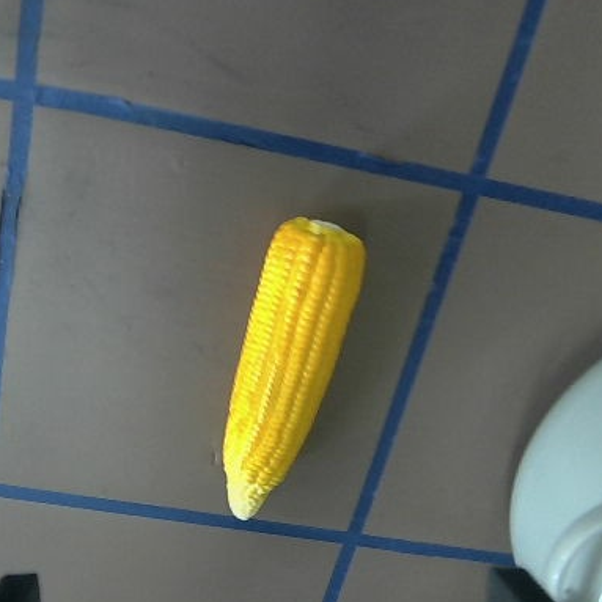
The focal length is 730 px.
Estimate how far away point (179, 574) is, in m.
0.488
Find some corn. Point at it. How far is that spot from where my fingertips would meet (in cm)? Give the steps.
Where the fingertips would meet: at (256, 585), depth ≈ 16.0 cm
Corn: at (313, 267), depth ≈ 36.5 cm
Ahead = object depth - fingertip depth = 36.5 - 16.0 = 20.5 cm
Right of the fingertips ≈ 4.4 cm
Down from the fingertips ≈ -8.5 cm
Distance = √(ahead² + right² + down²) = √(20.5² + 4.4² + (-8.5)²) = 22.6 cm
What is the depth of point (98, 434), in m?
0.447
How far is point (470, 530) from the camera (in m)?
0.486
